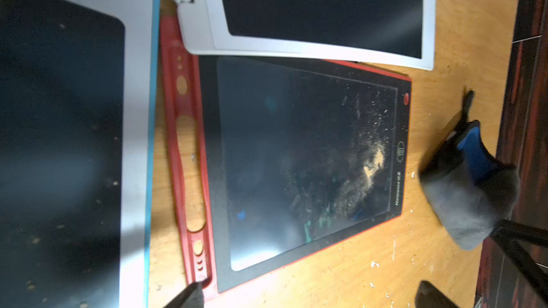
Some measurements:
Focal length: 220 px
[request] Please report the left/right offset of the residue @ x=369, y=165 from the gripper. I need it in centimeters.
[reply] Right 6.4 centimeters.
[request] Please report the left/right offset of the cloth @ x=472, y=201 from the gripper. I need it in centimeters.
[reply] Right 20.9 centimeters.
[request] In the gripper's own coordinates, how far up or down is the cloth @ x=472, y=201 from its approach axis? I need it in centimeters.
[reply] Down 6.6 centimeters.
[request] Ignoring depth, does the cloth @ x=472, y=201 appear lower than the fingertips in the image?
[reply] No.
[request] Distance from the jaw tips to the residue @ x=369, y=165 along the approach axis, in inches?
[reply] 4.9 inches.
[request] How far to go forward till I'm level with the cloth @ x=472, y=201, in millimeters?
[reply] 158 millimeters.
